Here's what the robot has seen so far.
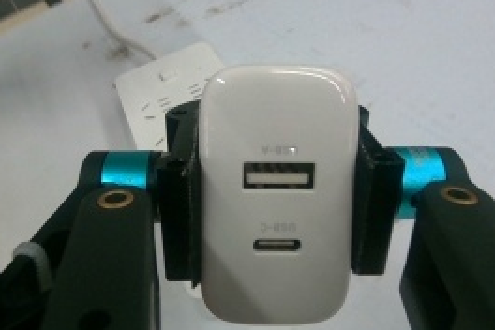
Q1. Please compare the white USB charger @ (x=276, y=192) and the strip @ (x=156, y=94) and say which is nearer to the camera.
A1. The white USB charger.

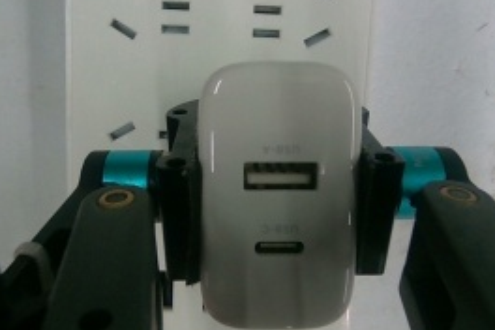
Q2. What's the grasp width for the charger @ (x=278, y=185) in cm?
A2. ~3.3 cm.

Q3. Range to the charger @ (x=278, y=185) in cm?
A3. ~8.8 cm.

